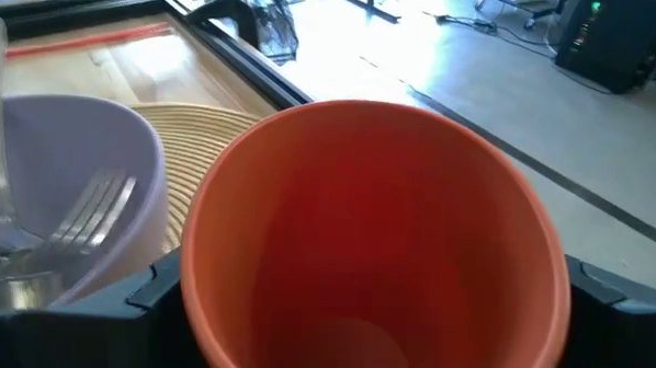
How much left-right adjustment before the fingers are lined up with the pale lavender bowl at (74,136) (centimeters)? left: 14 cm
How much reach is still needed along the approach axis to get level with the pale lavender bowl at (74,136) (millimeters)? 81 mm
